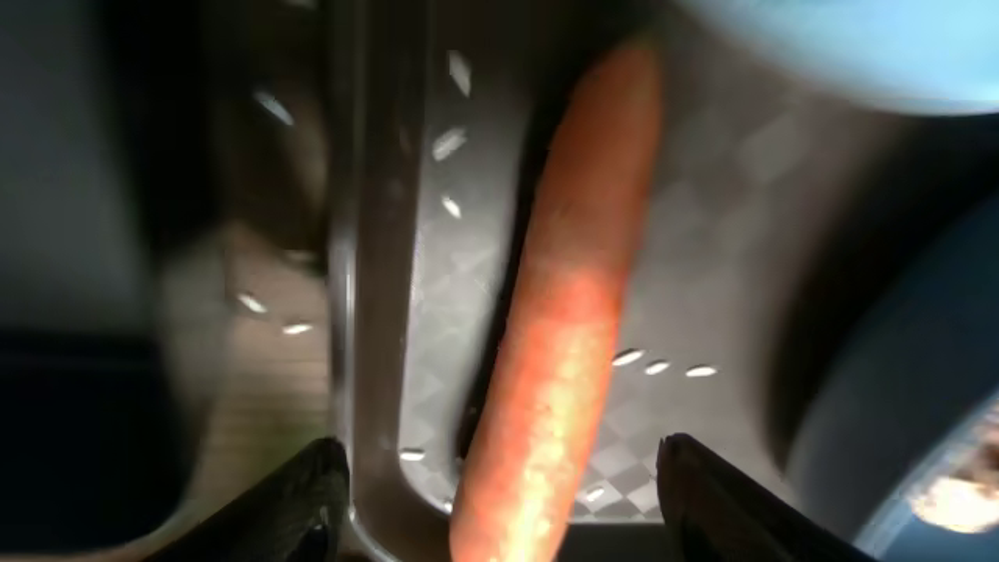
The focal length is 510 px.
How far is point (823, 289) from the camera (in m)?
0.126
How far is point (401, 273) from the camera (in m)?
0.110
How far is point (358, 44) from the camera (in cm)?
8.7
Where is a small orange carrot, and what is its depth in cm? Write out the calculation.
Position in the image: (565, 297)
Endpoints: (514, 292), (620, 320)
Apparent size = sqrt((620 - 514)^2 + (320 - 292)^2) = 110 px
True size: about 2.2 cm
Distance = focal length * true size / apparent size = 510 * 2.2 / 110 = 10.2 cm
